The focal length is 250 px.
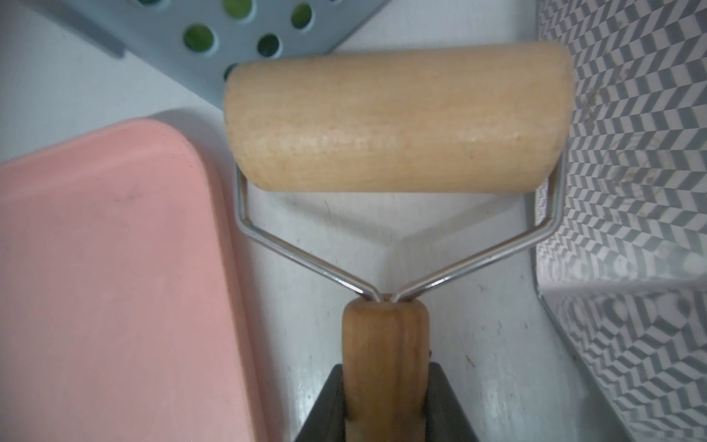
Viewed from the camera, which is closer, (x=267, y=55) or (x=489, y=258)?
(x=489, y=258)

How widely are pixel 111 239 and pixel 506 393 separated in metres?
0.19

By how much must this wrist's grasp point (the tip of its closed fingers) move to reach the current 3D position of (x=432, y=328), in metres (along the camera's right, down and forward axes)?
(0.022, -0.013, 0.007)

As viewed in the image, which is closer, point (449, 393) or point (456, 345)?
point (449, 393)

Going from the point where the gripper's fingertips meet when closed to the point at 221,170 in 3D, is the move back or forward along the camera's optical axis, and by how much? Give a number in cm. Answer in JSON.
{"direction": "forward", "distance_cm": 2.1}

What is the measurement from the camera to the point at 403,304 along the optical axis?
0.08 metres

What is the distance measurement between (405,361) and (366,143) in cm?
6.1

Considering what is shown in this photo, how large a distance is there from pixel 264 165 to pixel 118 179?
0.318 ft

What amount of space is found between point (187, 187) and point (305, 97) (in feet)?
0.26

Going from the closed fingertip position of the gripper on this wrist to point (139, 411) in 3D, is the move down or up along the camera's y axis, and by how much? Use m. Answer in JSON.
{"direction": "down", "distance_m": 0.028}

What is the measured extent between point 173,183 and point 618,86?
0.576ft

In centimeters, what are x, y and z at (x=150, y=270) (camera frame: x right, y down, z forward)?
(-10.3, 1.8, 11.7)

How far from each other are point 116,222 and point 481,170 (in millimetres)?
164

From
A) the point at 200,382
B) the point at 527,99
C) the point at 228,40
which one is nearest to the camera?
the point at 527,99

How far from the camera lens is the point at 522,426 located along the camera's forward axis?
0.312ft

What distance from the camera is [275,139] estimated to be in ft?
0.25

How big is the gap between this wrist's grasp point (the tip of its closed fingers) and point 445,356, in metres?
0.03

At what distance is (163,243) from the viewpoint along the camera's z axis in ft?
0.38

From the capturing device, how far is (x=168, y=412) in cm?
11.3

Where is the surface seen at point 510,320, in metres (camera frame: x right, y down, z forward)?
(0.057, 0.034, 0.098)

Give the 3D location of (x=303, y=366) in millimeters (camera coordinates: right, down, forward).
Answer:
(-27, 56, 107)

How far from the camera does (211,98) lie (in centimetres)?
10.0

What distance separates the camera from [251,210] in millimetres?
112

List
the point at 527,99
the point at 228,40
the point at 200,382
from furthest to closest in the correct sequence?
1. the point at 200,382
2. the point at 228,40
3. the point at 527,99

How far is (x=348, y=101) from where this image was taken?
73 mm

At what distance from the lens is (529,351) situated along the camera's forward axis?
0.317 ft

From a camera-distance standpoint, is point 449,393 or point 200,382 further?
point 200,382
